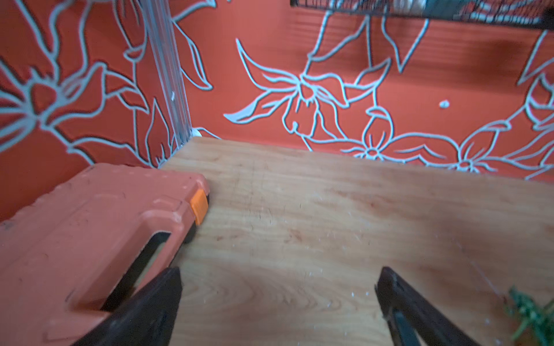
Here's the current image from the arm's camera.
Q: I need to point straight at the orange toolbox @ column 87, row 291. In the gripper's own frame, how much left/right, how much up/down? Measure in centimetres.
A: Move the gripper 16.8 centimetres left and 7.9 centimetres down.
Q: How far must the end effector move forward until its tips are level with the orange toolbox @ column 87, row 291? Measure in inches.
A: I'd say 1.7 inches.
